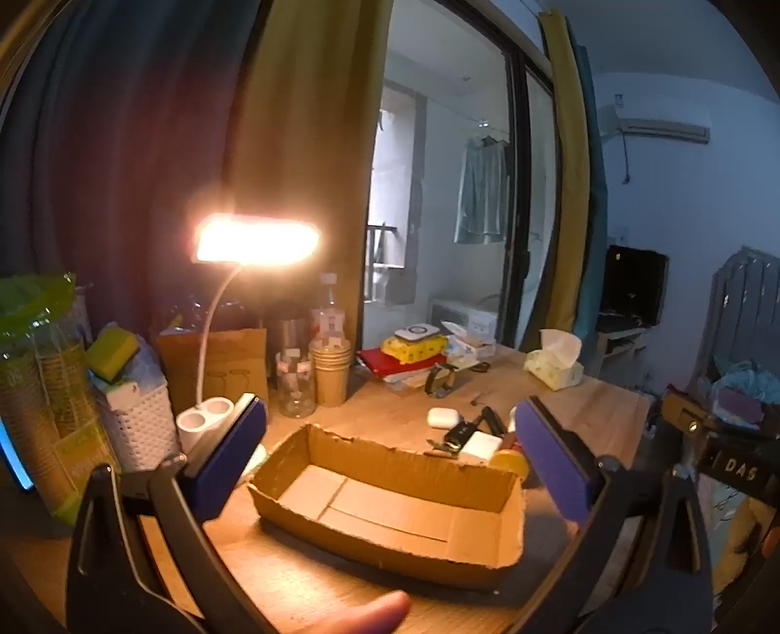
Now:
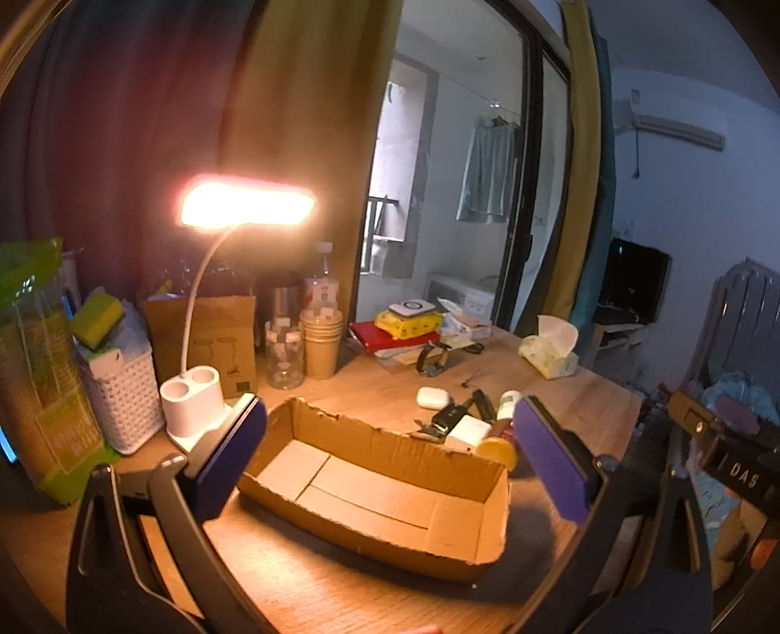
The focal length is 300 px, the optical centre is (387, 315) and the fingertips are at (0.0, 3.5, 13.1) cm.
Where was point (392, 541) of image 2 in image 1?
[413, 552]
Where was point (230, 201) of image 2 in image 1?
[239, 237]
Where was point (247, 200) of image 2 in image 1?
[258, 236]
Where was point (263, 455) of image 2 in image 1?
[282, 480]
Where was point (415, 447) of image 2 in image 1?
[429, 463]
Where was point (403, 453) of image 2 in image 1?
[418, 470]
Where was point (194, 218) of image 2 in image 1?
[208, 257]
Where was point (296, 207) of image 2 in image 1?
[303, 241]
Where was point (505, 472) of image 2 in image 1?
[518, 481]
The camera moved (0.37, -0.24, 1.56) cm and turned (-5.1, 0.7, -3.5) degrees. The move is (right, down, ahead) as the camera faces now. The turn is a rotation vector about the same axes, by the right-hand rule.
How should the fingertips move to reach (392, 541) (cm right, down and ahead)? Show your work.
In image 1: (413, 552)
Lens distortion: too large to triangulate
Depth by eye ≈ 23.6 cm
Right of the camera ≈ 0.4 cm
Down from the camera ≈ 22.4 cm
From the fingertips = (right, down, depth) - fingertips = (0.4, 22.4, 23.6) - (0.0, 3.5, 13.1) = (0.4, 18.9, 10.5) cm
Between the fingers? no
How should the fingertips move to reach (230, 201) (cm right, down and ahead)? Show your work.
In image 1: (239, 237)
Lens distortion: too large to triangulate
Depth by eye ≈ 19.9 cm
Right of the camera ≈ -12.3 cm
Down from the camera ≈ -9.0 cm
From the fingertips = (right, down, depth) - fingertips = (-12.3, -9.0, 19.9) - (0.0, 3.5, 13.1) = (-12.3, -12.5, 6.8) cm
Between the fingers? no
